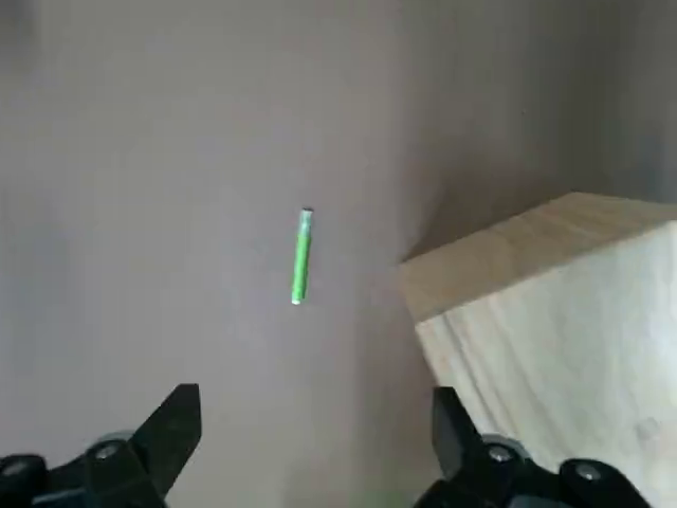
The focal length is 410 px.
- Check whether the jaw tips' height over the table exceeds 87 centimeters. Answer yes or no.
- No
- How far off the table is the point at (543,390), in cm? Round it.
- 21 centimeters
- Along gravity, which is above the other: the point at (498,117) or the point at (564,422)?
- The point at (564,422)
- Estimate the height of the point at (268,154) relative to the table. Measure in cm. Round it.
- 0 centimeters
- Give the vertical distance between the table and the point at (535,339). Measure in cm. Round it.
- 21 centimeters
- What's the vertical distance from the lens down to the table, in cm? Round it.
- 55 centimeters
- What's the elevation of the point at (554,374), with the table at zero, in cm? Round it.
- 21 centimeters
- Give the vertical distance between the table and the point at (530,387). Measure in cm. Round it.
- 21 centimeters
